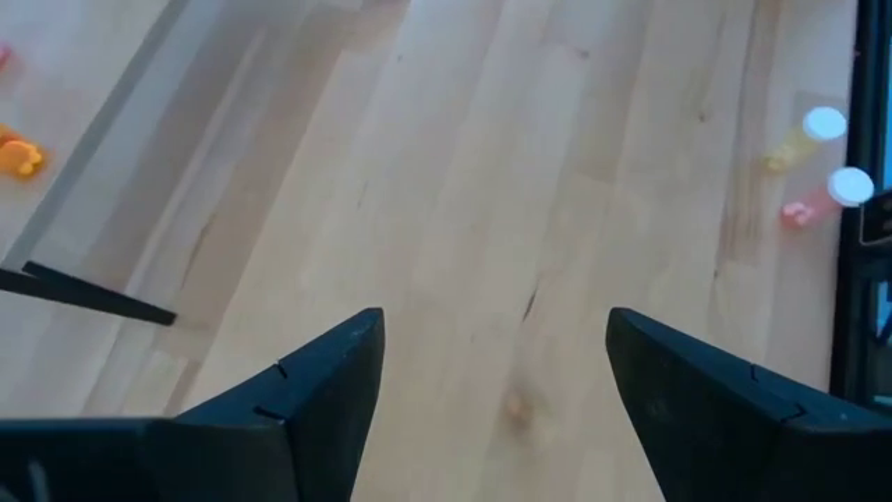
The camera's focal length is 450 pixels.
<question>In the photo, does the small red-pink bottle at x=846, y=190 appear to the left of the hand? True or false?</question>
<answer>False.</answer>
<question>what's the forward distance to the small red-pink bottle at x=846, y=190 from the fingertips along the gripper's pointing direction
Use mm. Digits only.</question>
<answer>224</answer>
